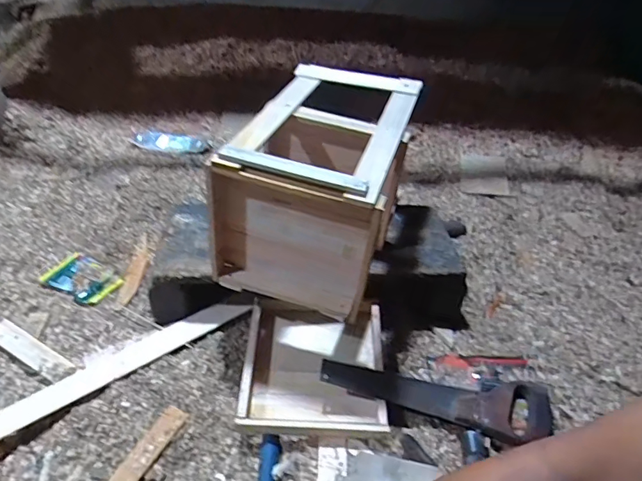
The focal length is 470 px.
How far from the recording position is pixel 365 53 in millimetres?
1244

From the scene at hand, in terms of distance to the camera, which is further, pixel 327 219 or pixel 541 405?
pixel 541 405

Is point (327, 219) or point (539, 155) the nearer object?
point (327, 219)

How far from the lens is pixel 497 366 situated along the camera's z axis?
30.47 inches

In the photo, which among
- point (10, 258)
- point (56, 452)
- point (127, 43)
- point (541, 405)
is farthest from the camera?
point (127, 43)

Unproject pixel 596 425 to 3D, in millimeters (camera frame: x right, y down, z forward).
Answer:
(163, 110, 291)

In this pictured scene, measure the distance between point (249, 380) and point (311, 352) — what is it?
0.374 feet

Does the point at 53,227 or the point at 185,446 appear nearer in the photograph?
the point at 185,446

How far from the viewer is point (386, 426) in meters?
0.63

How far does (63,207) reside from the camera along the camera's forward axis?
97.7 centimetres

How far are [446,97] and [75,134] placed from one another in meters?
0.94

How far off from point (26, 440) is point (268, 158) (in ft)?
1.63

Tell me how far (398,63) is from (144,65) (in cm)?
68.1

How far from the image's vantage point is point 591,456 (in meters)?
0.29

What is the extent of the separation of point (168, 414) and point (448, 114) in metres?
1.00

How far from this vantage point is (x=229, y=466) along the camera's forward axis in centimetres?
63.8

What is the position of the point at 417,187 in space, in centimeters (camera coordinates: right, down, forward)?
(23.2, -13.0, 116.4)

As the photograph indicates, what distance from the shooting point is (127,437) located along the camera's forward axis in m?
0.62

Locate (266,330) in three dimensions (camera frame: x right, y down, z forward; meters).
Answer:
(-0.093, 0.152, 0.793)

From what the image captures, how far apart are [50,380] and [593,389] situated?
835 millimetres

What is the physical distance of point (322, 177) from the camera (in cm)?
54.4

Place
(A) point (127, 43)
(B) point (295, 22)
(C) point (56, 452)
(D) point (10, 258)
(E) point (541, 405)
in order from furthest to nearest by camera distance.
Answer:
1. (A) point (127, 43)
2. (B) point (295, 22)
3. (D) point (10, 258)
4. (E) point (541, 405)
5. (C) point (56, 452)

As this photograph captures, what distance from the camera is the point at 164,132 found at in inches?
46.03
